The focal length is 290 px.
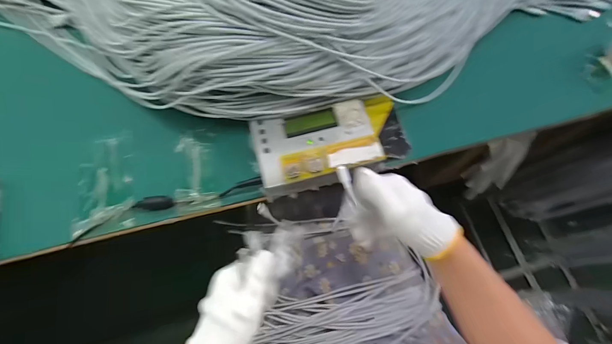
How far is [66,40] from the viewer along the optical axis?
41.5cm

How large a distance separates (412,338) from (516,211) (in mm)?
692

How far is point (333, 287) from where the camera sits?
0.46 metres

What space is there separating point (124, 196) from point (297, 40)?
0.865 ft

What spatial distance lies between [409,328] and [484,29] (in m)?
0.43

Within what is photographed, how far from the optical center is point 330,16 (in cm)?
30.3

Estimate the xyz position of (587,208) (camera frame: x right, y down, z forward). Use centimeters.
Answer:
(74.6, 9.6, 77.7)

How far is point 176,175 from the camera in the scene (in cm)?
35.7

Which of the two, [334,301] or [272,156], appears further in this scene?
[334,301]

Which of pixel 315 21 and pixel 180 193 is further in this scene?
pixel 180 193

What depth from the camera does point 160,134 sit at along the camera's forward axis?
0.38m

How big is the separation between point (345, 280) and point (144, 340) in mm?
728

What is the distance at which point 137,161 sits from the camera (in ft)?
1.20

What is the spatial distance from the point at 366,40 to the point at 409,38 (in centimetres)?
6.3

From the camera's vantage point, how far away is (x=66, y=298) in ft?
2.75

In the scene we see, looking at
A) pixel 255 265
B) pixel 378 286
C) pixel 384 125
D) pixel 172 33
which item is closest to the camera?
pixel 172 33

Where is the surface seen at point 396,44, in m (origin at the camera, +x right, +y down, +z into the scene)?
(0.105, -0.150, 0.343)

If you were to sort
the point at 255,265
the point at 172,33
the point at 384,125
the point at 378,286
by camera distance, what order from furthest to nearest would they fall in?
1. the point at 378,286
2. the point at 384,125
3. the point at 255,265
4. the point at 172,33

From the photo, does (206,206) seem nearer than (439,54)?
Yes

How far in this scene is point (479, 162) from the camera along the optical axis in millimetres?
834

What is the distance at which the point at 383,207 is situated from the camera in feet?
1.05

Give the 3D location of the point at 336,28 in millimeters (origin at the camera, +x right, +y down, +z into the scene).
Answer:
(32, -151, 308)

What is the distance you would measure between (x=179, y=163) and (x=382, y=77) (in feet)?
0.90
